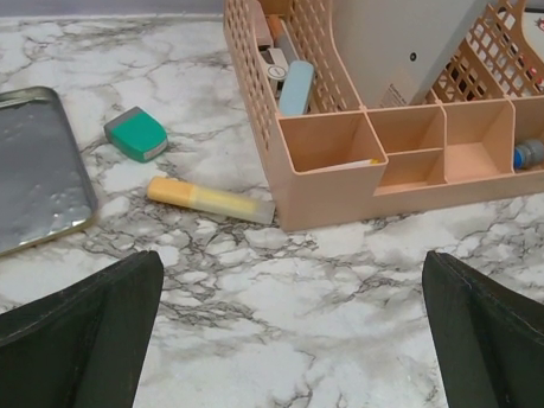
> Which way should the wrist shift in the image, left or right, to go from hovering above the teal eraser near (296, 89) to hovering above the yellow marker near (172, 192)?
left
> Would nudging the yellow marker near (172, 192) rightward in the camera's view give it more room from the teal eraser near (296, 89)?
no
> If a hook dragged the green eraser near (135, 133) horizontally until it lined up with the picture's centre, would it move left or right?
right
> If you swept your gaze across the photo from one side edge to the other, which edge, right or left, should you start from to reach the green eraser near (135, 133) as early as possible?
left
